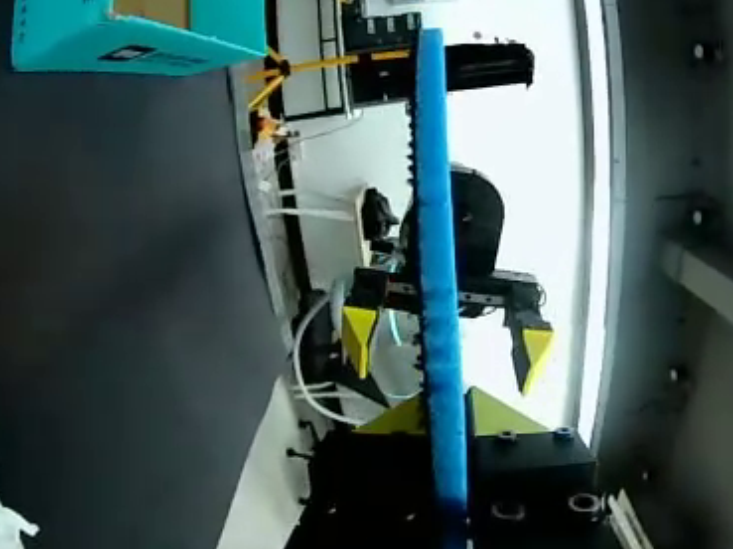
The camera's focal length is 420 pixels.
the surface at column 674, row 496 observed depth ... 2.94 m
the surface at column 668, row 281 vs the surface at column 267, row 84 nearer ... the surface at column 267, row 84
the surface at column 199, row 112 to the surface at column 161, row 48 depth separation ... 0.30 m
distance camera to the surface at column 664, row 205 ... 2.64 m
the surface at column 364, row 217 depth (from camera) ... 2.89 m
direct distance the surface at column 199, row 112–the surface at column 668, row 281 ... 3.55 m
